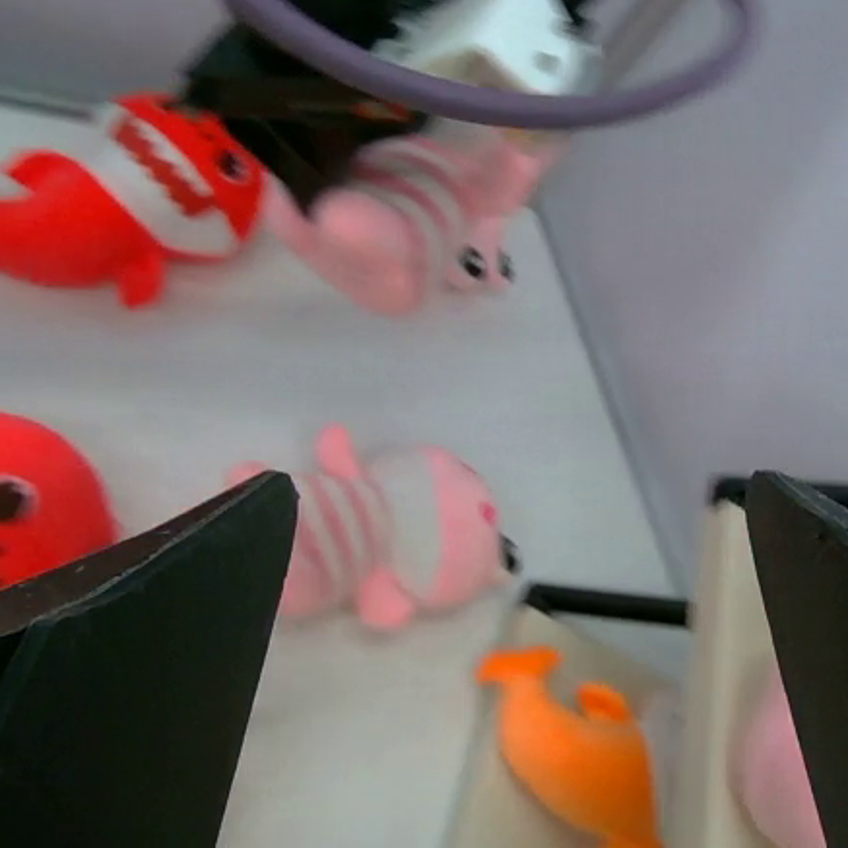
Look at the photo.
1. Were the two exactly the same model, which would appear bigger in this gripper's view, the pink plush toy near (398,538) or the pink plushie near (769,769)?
the pink plushie
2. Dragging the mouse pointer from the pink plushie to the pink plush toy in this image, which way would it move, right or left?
left
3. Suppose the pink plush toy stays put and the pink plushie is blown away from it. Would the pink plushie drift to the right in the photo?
yes
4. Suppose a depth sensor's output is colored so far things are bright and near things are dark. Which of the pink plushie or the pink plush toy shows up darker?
the pink plushie
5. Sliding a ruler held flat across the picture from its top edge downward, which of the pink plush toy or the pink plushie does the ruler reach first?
the pink plush toy
